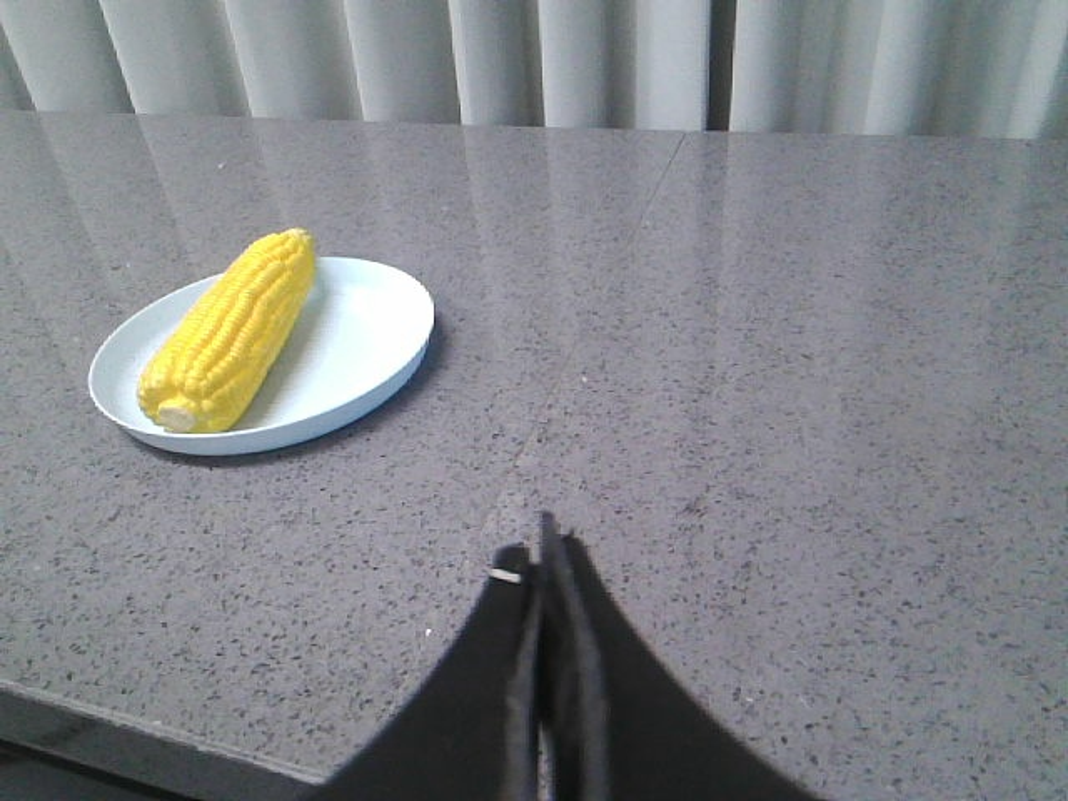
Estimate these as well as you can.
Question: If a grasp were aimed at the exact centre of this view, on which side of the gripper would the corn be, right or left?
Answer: left

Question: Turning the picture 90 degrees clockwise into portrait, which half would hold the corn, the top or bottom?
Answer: top

